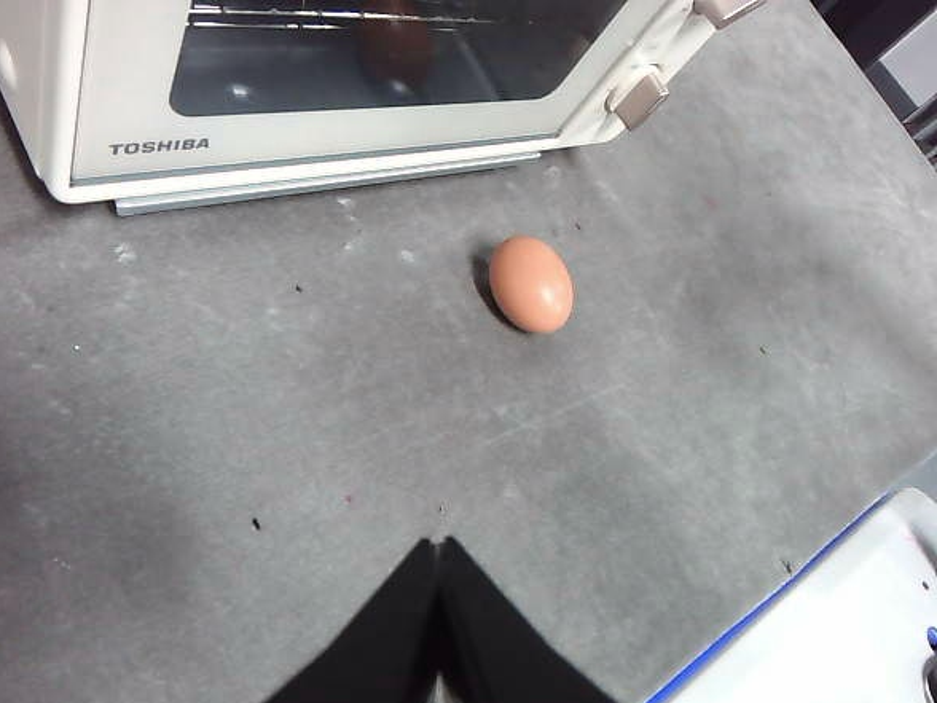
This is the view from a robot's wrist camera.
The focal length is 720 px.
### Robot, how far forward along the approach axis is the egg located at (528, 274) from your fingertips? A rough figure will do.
Looks like 11 in.

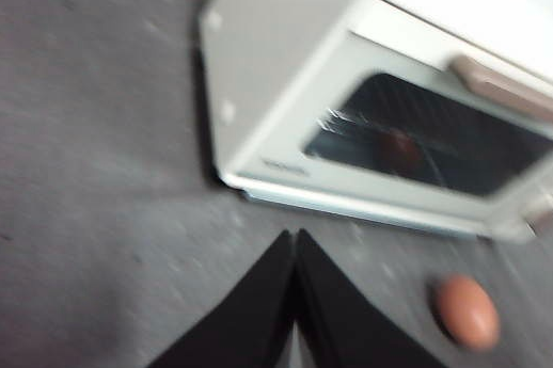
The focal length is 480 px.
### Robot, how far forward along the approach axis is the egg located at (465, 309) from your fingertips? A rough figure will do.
Looks like 8 in.

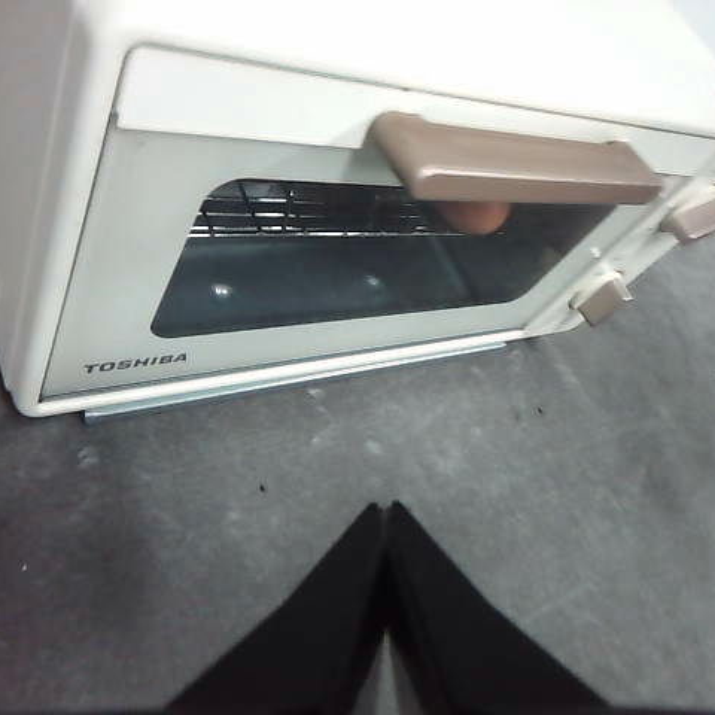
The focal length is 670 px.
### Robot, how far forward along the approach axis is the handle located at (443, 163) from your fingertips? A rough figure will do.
Looks like 4 in.

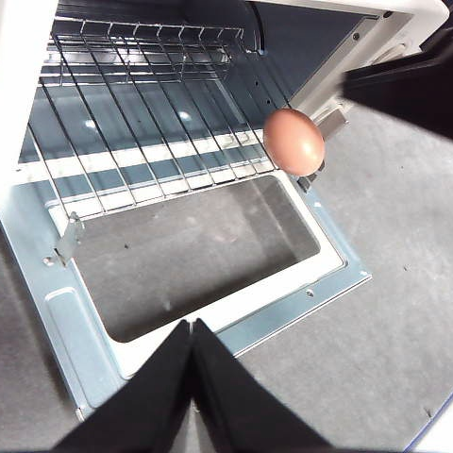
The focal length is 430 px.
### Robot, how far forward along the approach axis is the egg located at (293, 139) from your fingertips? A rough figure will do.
Looks like 9 in.

